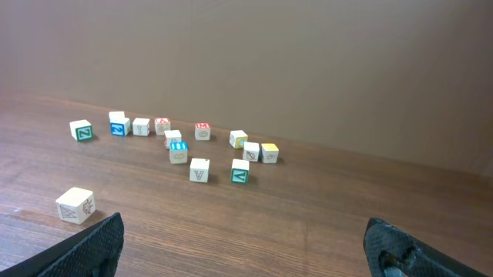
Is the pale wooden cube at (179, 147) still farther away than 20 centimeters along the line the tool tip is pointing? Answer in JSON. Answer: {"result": true}
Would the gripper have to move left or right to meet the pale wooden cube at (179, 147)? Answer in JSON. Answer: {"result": "left"}
